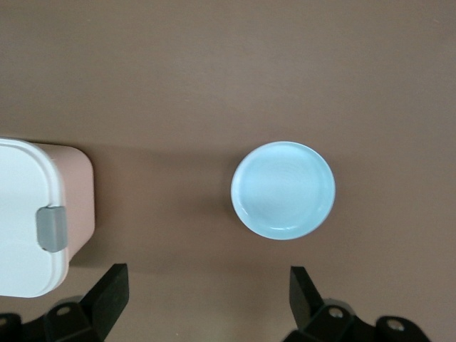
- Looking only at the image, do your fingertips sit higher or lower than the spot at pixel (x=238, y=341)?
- higher
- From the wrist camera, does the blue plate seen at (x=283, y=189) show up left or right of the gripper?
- right
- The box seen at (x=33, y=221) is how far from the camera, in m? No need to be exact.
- 0.38 m
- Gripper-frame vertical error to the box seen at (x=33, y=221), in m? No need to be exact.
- down: 0.03 m
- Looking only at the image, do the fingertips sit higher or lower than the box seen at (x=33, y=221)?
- lower
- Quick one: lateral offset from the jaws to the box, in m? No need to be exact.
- left: 0.26 m
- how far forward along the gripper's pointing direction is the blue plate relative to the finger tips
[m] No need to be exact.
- 0.35 m
